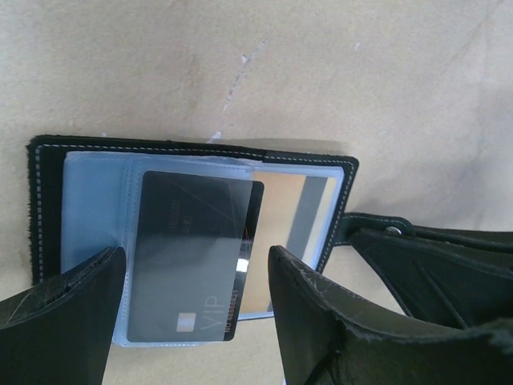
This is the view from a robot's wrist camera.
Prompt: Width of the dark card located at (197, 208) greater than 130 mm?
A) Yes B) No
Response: B) No

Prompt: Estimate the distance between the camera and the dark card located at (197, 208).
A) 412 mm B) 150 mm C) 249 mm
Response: B) 150 mm

